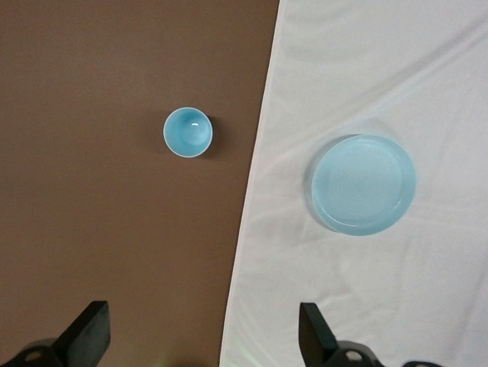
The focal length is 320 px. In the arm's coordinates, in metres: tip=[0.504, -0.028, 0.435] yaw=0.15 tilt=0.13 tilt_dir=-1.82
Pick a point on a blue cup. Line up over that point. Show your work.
Blue cup: pixel (186, 132)
Going straight down, the gripper lands at: (230, 182)
Gap right in the image ≈ -0.076 m
Gap up in the image ≈ 0.092 m
Image right, in the arm's axes = (cos(yaw), sin(yaw)) = (cos(0.15), sin(0.15)) = (0.989, 0.149)
Image up, in the arm's axes = (-sin(yaw), cos(yaw)) = (-0.149, 0.989)
Move = gap right · image right + gap up · image up = -0.076 · (0.989, 0.149) + 0.092 · (-0.149, 0.989) = (-0.089, 0.080) m
Goal = tip + move = (0.504, -0.028) + (-0.089, 0.080) = (0.415, 0.052) m
Length of the move = √((-0.089)² + 0.080²) = 0.120 m
Lined up to begin with (within 0.02 m)? 0.120 ≥ 0.02, so no
